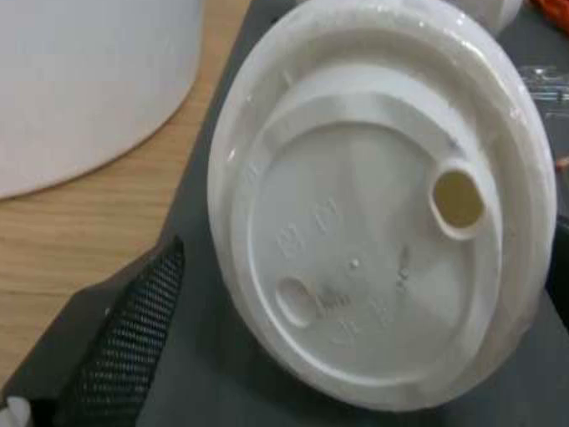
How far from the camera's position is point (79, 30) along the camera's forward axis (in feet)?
0.492

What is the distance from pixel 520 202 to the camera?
85 mm

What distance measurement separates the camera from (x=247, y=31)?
0.309 meters

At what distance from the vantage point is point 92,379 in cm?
7.9

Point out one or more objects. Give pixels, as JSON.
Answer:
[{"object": "paper cup", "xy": [382, 195]}]

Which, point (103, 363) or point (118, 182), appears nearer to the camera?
point (103, 363)

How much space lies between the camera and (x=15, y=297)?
0.162 metres

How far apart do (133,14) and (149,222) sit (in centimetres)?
6.6

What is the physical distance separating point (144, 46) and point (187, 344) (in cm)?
9.5

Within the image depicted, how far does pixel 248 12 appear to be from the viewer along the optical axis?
0.332m

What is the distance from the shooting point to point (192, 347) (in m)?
0.148

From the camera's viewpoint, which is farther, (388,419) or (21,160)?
(21,160)

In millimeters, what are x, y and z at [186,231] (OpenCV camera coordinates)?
(-42, 6, 182)

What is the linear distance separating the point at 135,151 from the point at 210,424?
124 millimetres

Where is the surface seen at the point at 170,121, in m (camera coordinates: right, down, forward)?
(-0.064, -0.039, 0.233)

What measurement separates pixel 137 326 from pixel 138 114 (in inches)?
4.58

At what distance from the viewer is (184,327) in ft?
0.502

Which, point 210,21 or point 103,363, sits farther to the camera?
point 210,21
